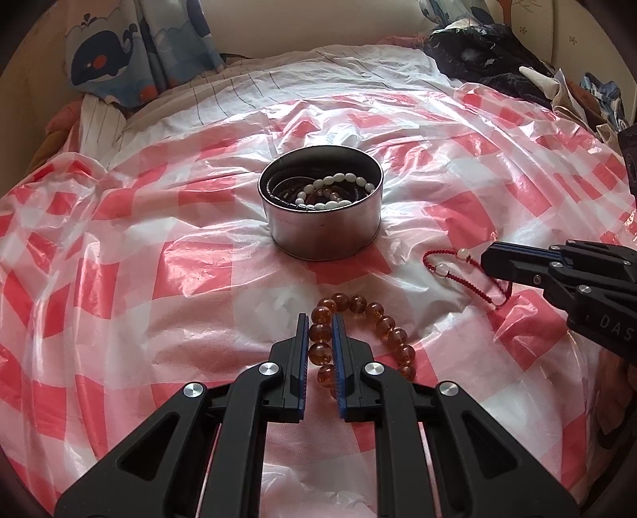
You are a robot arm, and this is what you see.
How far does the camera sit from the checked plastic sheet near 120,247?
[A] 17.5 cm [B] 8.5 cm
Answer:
A
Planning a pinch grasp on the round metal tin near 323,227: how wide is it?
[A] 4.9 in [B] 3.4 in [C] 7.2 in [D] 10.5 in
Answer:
B
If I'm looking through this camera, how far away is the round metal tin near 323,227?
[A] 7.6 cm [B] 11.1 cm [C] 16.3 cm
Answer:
C
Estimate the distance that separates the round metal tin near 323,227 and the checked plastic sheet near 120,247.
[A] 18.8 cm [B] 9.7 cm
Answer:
A
